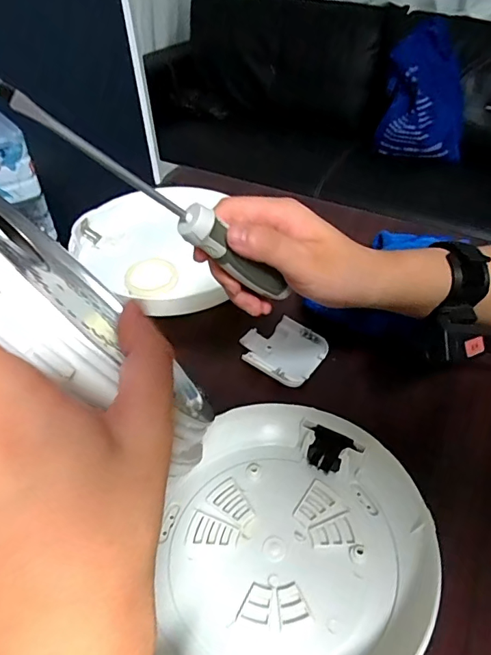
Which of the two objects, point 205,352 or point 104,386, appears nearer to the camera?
point 104,386

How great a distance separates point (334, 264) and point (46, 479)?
0.206 m

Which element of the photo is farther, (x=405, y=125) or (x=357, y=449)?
(x=405, y=125)

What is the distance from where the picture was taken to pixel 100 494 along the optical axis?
14.1 centimetres

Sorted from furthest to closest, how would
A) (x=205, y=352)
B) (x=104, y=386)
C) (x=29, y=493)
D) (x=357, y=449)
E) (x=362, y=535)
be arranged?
(x=205, y=352), (x=357, y=449), (x=362, y=535), (x=104, y=386), (x=29, y=493)

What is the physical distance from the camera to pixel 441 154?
1560mm

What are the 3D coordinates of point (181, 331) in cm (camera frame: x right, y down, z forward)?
(-6.1, 0.5, 45.8)

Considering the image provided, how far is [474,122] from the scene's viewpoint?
1490mm

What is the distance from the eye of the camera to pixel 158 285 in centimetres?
47.6

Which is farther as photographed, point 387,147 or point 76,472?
point 387,147

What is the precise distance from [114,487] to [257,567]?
0.633ft

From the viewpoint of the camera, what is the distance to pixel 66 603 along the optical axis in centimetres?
13.6

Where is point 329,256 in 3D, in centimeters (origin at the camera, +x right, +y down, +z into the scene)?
(5.2, -4.3, 28.2)

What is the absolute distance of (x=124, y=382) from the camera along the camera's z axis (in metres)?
0.168

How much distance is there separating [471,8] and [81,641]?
1.974 metres

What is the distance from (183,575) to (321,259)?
22.1 cm

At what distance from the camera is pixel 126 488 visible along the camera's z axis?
5.84 inches

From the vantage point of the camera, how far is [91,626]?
137 millimetres

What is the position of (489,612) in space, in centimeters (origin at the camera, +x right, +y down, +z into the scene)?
(16.0, 18.7, 28.1)

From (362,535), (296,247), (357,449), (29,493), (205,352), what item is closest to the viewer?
(29,493)

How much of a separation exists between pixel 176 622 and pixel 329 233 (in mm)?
259

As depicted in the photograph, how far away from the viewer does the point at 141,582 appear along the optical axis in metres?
0.153

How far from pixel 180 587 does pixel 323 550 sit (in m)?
0.097
